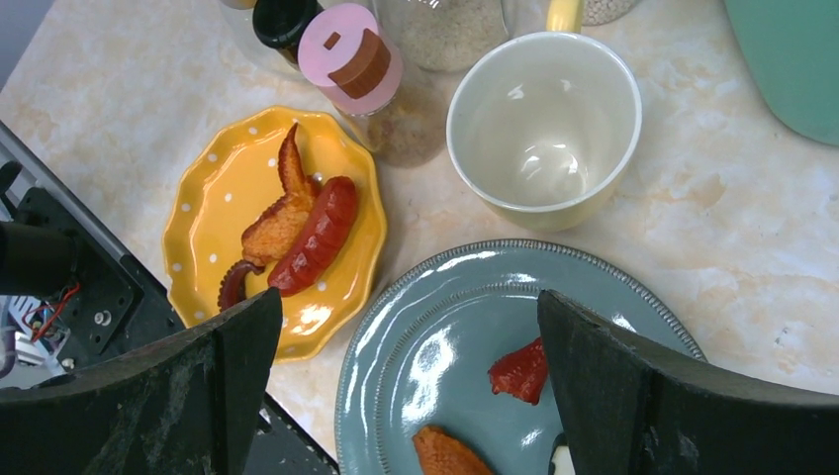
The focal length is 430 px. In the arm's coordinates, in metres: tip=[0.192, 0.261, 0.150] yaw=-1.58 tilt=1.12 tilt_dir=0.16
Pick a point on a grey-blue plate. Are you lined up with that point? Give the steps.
Grey-blue plate: pixel (449, 319)
Spot straight below the gripper: (479, 316)
Offset right in the image ≈ -0.019 m
Offset up in the image ≈ -0.001 m
Image right, in the arm's axes = (cos(yaw), sin(yaw)) = (cos(-1.58), sin(-1.58)) = (-0.009, -1.000)
Image up, in the arm's axes = (-sin(yaw), cos(yaw)) = (1.000, -0.009)
Move = offset right · image right + offset up · image up = -0.019 · (-0.009, -1.000) + (-0.001) · (1.000, -0.009) = (-0.001, 0.019) m
Goal = tip + move = (0.192, 0.261) + (-0.001, 0.019) = (0.191, 0.280) m
Length of the move = √((-0.001)² + 0.019²) = 0.019 m
Lined up (within 0.02 m)? 0.019 < 0.02, so yes
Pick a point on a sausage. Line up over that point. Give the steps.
Sausage: pixel (310, 256)
Spot straight below the gripper: (479, 316)
Offset right in the image ≈ -0.108 m
Offset up in the image ≈ 0.040 m
Image right, in the arm's axes = (cos(yaw), sin(yaw)) = (cos(-1.58), sin(-1.58)) = (-0.009, -1.000)
Image up, in the arm's axes = (-sin(yaw), cos(yaw)) = (1.000, -0.009)
Move = offset right · image right + offset up · image up = -0.108 · (-0.009, -1.000) + 0.040 · (1.000, -0.009) = (0.041, 0.108) m
Goal = tip + move = (0.192, 0.261) + (0.041, 0.108) = (0.233, 0.369) m
Length of the move = √(0.041² + 0.108²) = 0.116 m
Already lined up (within 0.02 m)? 0.116 ≥ 0.02, so no
